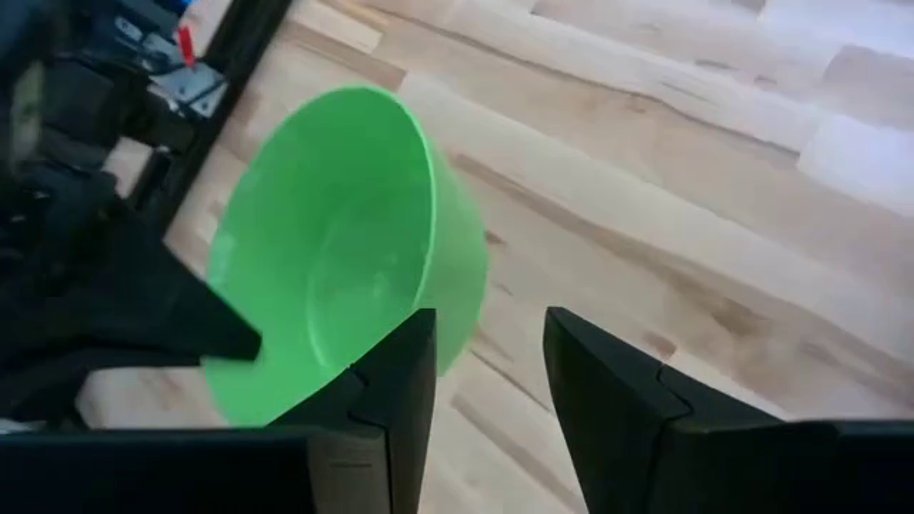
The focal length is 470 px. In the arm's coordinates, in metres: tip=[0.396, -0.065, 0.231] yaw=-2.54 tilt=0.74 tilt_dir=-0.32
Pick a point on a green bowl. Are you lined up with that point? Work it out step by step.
Green bowl: at (350, 242)
Where the gripper would land if it went straight down: (641, 346)
Error right in the picture ≈ -0.090 m
Error up in the picture ≈ 0.041 m
Picture right, in the arm's axes = (cos(yaw), sin(yaw)) = (cos(-2.54), sin(-2.54)) = (-0.824, -0.566)
Picture up, in the arm's axes = (-sin(yaw), cos(yaw)) = (0.566, -0.824)
Move = error right · picture right + error up · picture up = -0.090 · (-0.824, -0.566) + 0.041 · (0.566, -0.824) = (0.097, 0.017) m
Goal = tip + move = (0.396, -0.065) + (0.097, 0.017) = (0.493, -0.048) m
Length of the move = √(0.097² + 0.017²) = 0.098 m
Lined up (within 0.02 m)? 0.098 ≥ 0.02, so no
